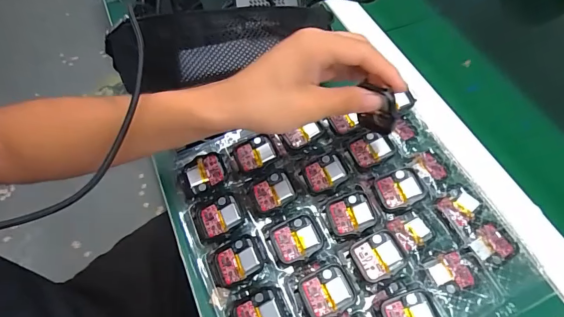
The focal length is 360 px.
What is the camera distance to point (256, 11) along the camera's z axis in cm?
37.3

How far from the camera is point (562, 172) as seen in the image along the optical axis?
433 millimetres

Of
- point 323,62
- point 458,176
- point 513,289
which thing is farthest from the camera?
point 458,176

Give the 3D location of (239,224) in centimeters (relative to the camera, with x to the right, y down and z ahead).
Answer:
(-3.9, 6.1, 33.3)

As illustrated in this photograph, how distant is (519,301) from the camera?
301 millimetres

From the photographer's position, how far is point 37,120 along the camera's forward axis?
33.7cm

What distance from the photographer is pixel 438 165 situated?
0.373 metres

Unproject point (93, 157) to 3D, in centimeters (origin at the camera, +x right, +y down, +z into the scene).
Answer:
(-17.7, -0.1, 33.7)

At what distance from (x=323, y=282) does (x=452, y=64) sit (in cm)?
34.6

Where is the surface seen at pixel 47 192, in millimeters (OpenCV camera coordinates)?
(-769, 110, 1174)

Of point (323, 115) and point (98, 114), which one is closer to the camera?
point (323, 115)

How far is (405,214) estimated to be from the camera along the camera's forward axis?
341 mm

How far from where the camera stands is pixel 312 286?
306 mm

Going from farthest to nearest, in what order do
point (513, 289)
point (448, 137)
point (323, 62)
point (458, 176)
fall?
point (448, 137) > point (458, 176) > point (513, 289) > point (323, 62)

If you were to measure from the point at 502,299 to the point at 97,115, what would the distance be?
0.386 metres

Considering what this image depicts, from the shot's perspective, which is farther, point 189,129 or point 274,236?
point 274,236

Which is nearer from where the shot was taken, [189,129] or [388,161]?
[189,129]

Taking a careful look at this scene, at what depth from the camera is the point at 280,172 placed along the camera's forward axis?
0.358m

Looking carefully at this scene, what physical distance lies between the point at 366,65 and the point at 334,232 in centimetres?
15.4

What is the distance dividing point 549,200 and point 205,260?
16.73 inches

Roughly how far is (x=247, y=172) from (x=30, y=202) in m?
1.143

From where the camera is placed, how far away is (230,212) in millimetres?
341

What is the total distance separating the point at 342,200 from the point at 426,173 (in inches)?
3.78
